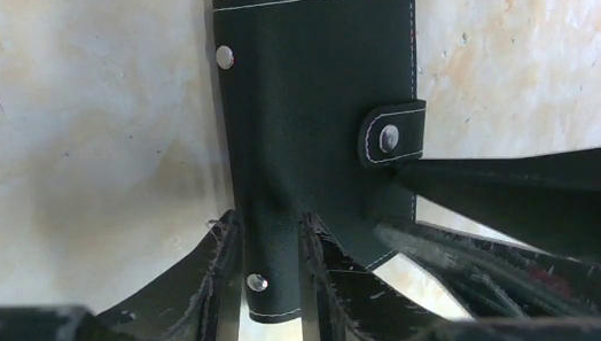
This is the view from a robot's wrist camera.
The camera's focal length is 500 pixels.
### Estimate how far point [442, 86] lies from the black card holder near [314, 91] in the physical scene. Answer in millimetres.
~86 millimetres

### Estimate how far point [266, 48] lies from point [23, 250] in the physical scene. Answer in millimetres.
~86 millimetres

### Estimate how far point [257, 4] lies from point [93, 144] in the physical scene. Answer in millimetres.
~60 millimetres

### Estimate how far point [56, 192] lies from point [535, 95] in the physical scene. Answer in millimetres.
~246 millimetres

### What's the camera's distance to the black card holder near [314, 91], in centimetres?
~15.6 centimetres

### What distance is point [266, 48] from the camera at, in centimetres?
~14.4 centimetres

